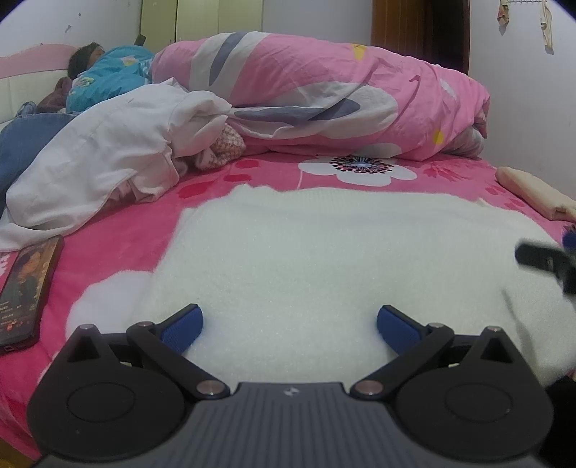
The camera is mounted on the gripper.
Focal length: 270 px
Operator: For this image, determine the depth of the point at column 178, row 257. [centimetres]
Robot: ~17.2 cm
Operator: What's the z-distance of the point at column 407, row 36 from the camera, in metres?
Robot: ~1.806 m
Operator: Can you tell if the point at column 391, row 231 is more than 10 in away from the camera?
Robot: no
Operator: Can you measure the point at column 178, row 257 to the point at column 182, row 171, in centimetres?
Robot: ~32.1 cm
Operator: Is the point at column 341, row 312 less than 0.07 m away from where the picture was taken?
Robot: no
